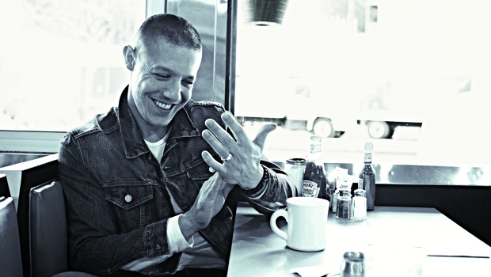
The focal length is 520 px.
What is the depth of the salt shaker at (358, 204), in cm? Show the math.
Edge pixels: (359, 189), (359, 220)
Actual span ~ 10.6 cm
Apparent span = 220 - 189 = 31 px
Distance = focal length * actual span / apparent span = 520 * 10.6 / 31 = 177.8 cm
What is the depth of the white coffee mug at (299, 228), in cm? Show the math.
Edge pixels: (269, 223), (327, 223)
Actual span ~ 15.2 cm
Apparent span = 327 - 269 = 58 px
Distance = focal length * actual span / apparent span = 520 * 15.2 / 58 = 136.3 cm
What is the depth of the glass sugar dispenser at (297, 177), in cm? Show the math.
Edge pixels: (303, 158), (298, 195)
Actual span ~ 14.1 cm
Apparent span = sqrt((303 - 298)**2 + (195 - 158)**2) = 37 px
Distance = focal length * actual span / apparent span = 520 * 14.1 / 37 = 198.2 cm
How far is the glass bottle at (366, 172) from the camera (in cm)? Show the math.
Edge pixels: (367, 142), (366, 210)
Actual span ~ 25.0 cm
Apparent span = sqrt((367 - 366)**2 + (210 - 142)**2) = 68 px
Distance = focal length * actual span / apparent span = 520 * 25.0 / 68 = 191.2 cm
